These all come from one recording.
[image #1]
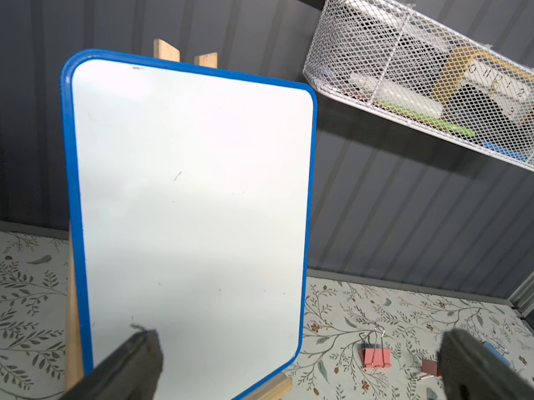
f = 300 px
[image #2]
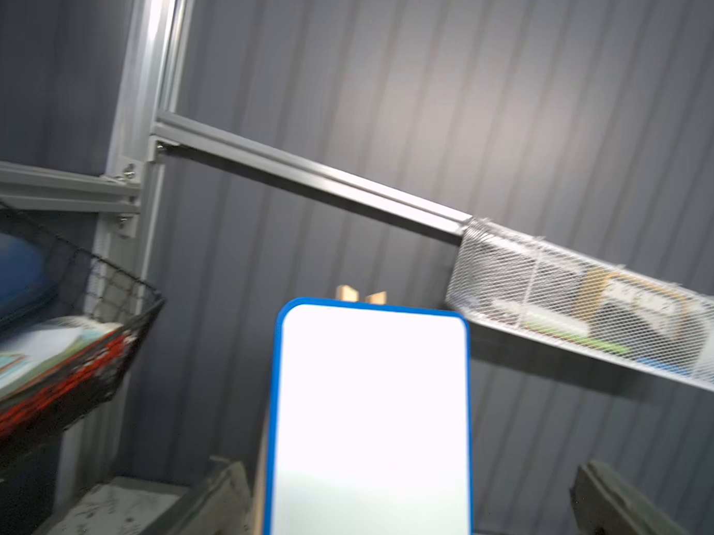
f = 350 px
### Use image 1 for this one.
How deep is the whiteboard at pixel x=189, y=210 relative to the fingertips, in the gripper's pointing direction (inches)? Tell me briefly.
The whiteboard at pixel x=189, y=210: 5.4 inches.

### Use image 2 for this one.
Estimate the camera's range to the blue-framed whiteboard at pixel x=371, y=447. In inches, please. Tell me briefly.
It's 11.5 inches away.

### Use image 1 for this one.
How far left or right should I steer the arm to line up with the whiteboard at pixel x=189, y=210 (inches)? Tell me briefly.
Just about 3.3 inches to the left.

